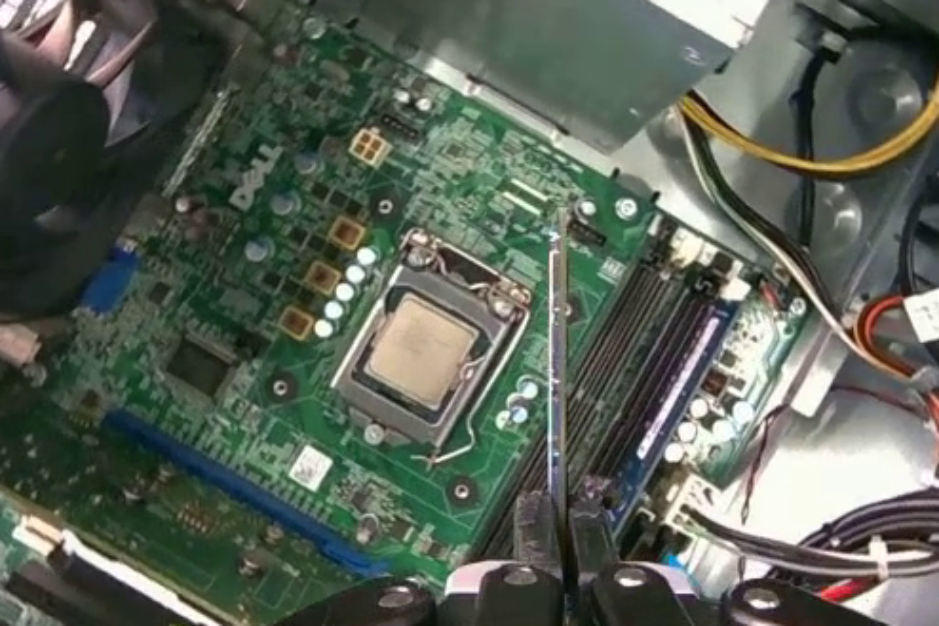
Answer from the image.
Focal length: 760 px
Camera distance of the fan at (46,124)? Tell me briefly. -> 16.6 cm.
How wide does the CPU socket at (438,335) measure? Tell me briefly. -> The CPU socket at (438,335): about 4.9 cm.
What's the camera depth reading for the motherboard at (282,410)? Answer in a sentence. -> It's 27.1 cm away.
